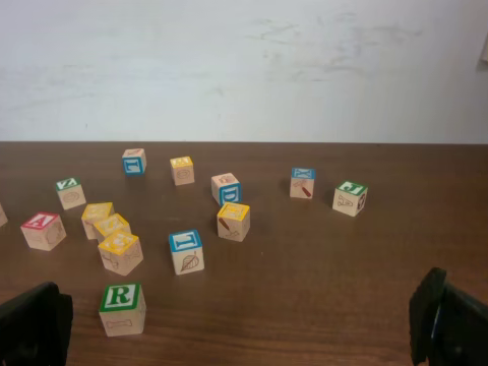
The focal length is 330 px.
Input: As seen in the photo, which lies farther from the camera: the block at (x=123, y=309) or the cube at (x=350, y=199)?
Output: the cube
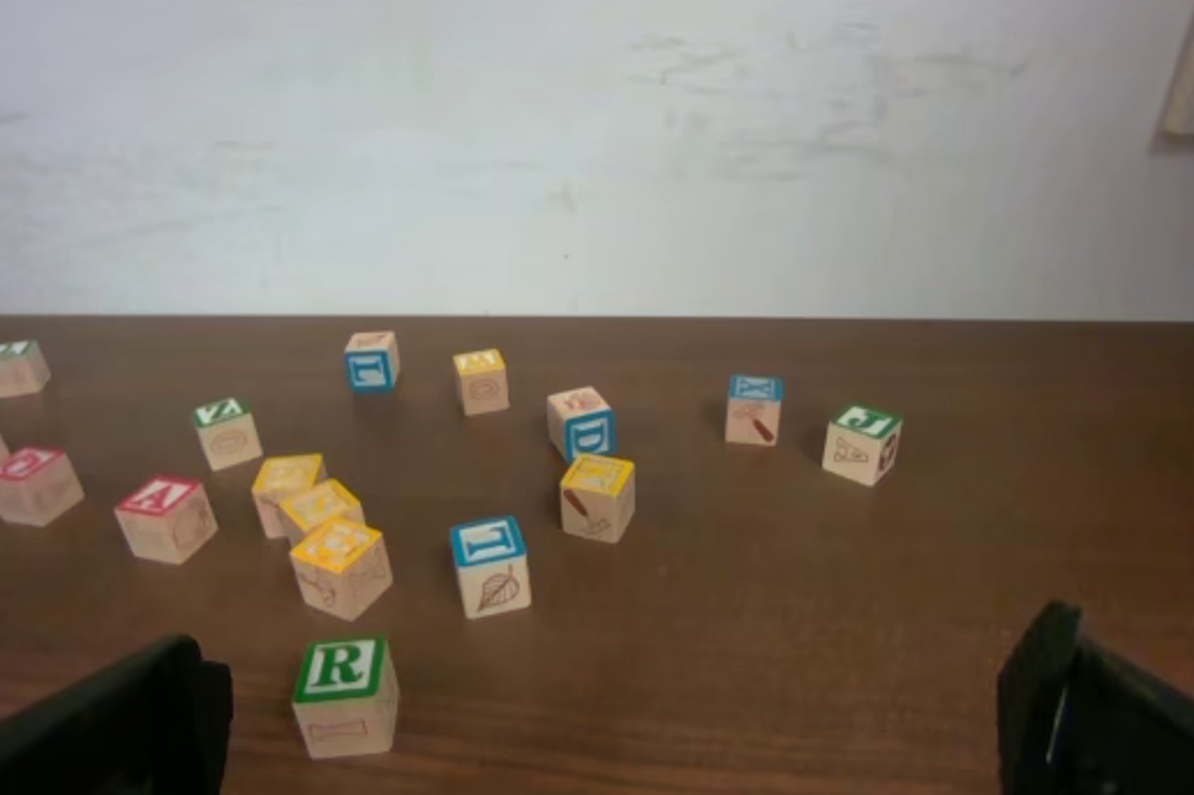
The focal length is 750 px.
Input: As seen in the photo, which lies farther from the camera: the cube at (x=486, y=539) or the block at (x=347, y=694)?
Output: the cube
